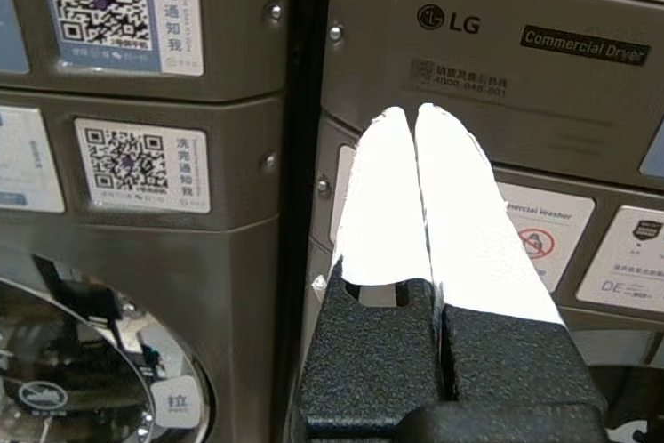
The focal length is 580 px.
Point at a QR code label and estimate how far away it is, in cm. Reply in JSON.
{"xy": [143, 159], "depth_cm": 45.9}
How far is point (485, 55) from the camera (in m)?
0.363
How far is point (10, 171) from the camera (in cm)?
45.8
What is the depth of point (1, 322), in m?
0.606
